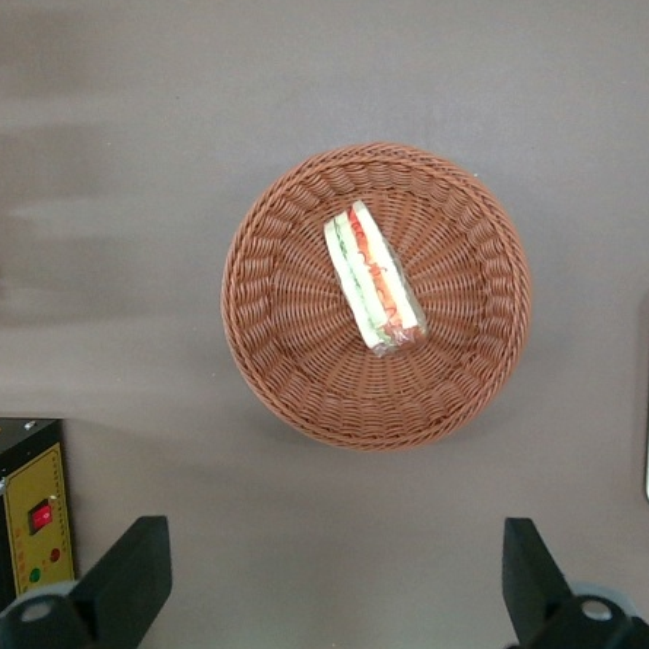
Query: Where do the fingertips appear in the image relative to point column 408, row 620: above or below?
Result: The fingertips appear above point column 408, row 620 in the image.
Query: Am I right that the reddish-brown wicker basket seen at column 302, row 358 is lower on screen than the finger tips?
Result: No.
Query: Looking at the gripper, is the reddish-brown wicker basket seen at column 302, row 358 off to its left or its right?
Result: To grasp the reddish-brown wicker basket seen at column 302, row 358, the jaws have to slide left.
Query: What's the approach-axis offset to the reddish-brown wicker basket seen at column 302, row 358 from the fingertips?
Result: In the pointing direction, the distance still to close between the jaws and the reddish-brown wicker basket seen at column 302, row 358 is 0.428m.
